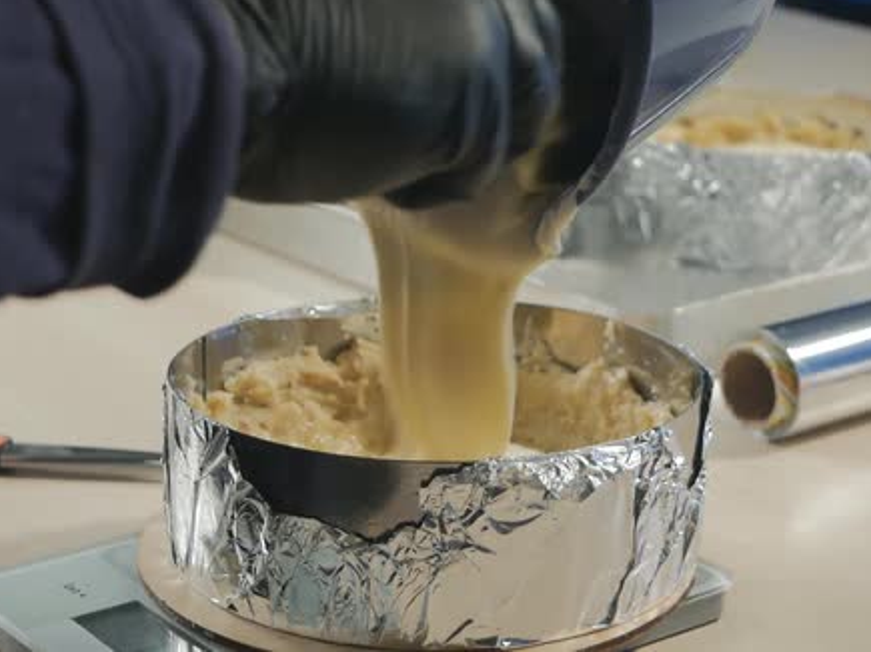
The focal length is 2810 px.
<question>Could you tell me the width of the custard stream? (Unit: cm)</question>
<answer>approximately 3.9 centimetres</answer>
